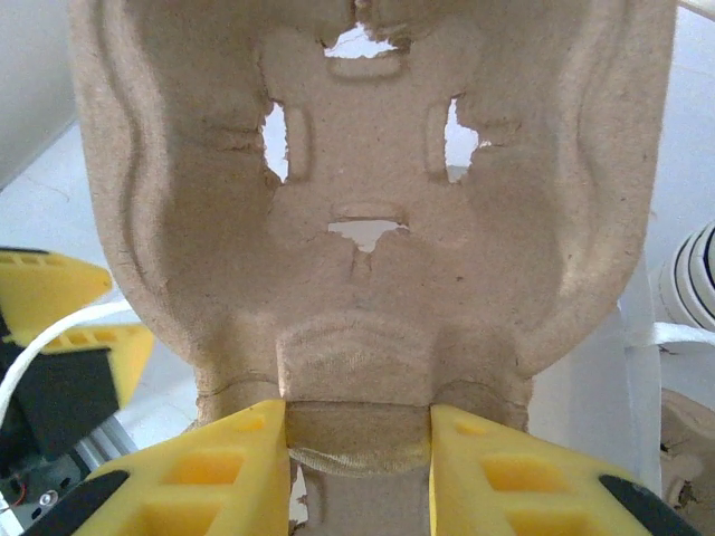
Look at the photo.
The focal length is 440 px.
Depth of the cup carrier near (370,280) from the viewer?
94 mm
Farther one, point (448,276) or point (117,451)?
point (117,451)
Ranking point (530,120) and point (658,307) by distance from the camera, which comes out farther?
point (658,307)
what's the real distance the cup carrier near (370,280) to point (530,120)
44 mm
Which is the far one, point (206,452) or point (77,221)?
point (77,221)
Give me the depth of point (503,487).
71 mm
